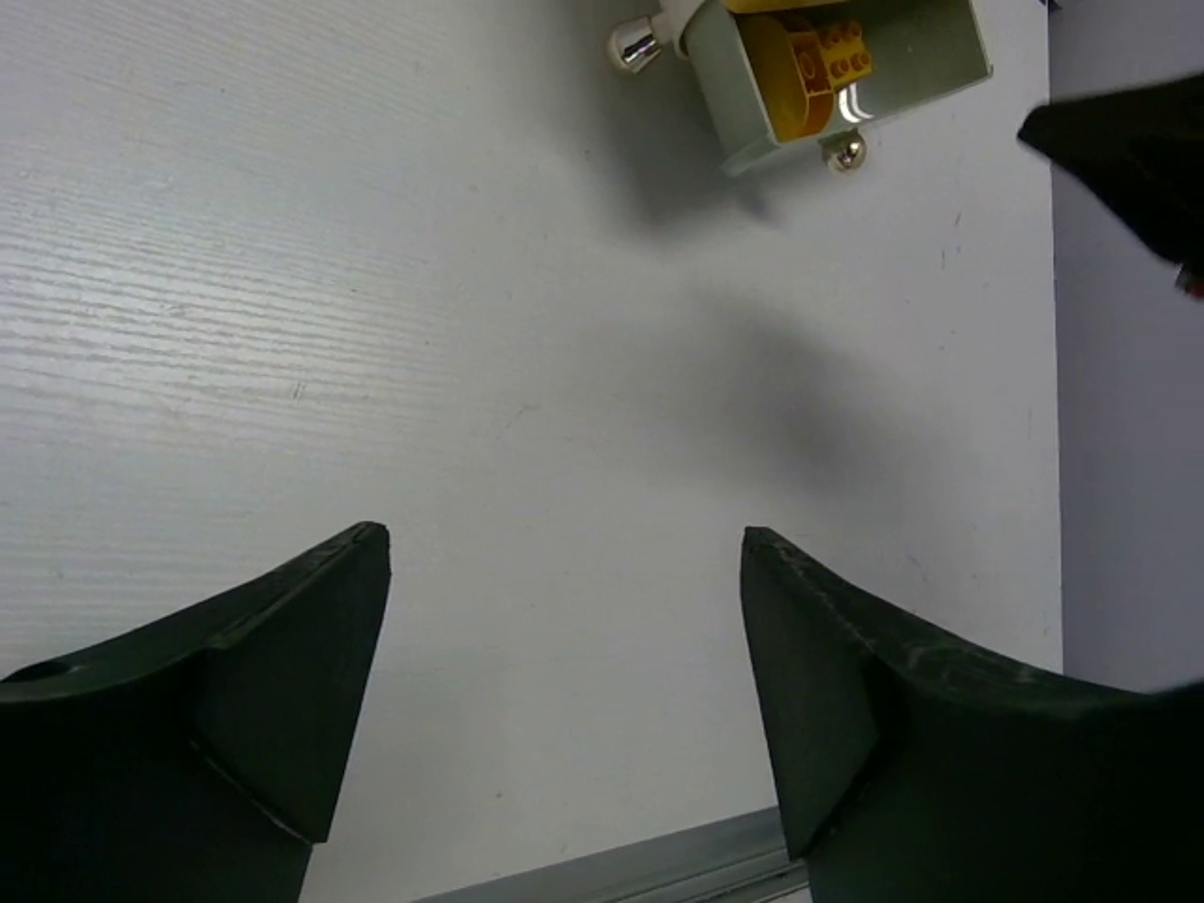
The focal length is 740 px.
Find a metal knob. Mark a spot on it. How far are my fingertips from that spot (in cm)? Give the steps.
Where the fingertips would meet: pixel (561, 542), depth ≈ 14.9 cm
Metal knob: pixel (633, 46), depth ≈ 36.3 cm
Forward = object depth − fingertip depth = 36.3 − 14.9 = 21.4 cm
Right of the fingertips ≈ 2.8 cm
Down from the fingertips ≈ -22.1 cm
Straight-line distance = √(forward² + right² + down²) = √(21.4² + 2.8² + (-22.1)²) = 30.9 cm
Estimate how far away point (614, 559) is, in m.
0.365
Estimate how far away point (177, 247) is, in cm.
26.1
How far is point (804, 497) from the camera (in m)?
0.449
